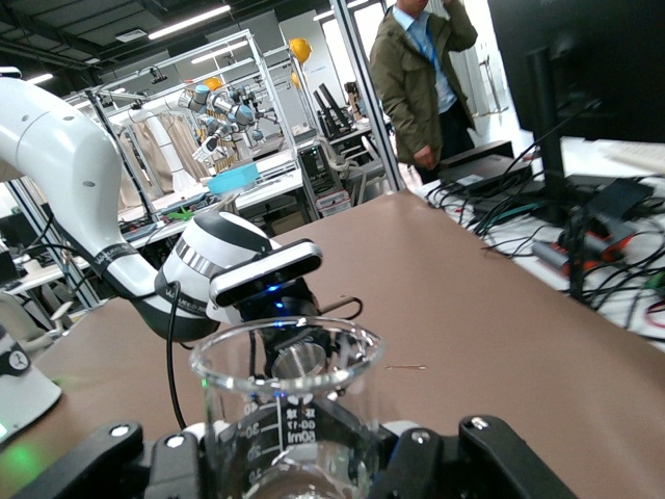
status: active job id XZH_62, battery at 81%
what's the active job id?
the active job id is XZH_62.

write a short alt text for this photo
a clear measuring container sits in front of a white robot arm at a brown table, with a person in a green jacket standing in the background.

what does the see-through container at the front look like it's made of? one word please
glass

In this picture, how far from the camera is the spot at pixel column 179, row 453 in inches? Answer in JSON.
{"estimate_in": 4.1}

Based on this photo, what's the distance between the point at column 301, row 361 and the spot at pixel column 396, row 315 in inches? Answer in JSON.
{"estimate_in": 22.2}

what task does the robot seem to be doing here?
handling labware

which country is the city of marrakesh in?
morocco

